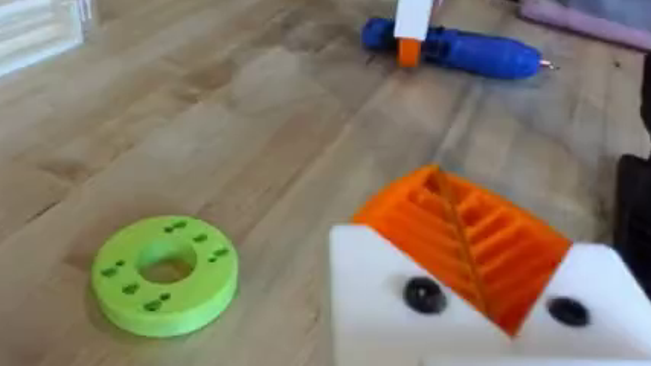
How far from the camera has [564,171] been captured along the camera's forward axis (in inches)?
21.22

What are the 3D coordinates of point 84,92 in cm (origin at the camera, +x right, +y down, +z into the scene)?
(-24.2, -9.1, 54.5)

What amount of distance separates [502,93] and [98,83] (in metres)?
0.45

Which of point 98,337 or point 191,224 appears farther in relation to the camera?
point 191,224

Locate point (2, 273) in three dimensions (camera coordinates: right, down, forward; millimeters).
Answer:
(-214, 60, 360)

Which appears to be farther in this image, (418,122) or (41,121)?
(418,122)

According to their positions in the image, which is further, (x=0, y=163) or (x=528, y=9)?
(x=528, y=9)

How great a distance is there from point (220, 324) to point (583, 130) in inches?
17.83

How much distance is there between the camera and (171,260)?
0.38 m

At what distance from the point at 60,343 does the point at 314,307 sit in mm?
157

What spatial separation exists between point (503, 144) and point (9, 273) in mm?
449

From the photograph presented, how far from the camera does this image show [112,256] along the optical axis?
1.171ft

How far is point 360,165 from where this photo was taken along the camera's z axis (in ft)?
1.66

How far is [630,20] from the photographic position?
79.9cm

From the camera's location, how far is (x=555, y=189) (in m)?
0.51

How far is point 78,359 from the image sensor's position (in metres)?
0.32

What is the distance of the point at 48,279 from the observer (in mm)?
361

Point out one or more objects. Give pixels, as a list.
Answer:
- orange ribbed wedge (465,243)
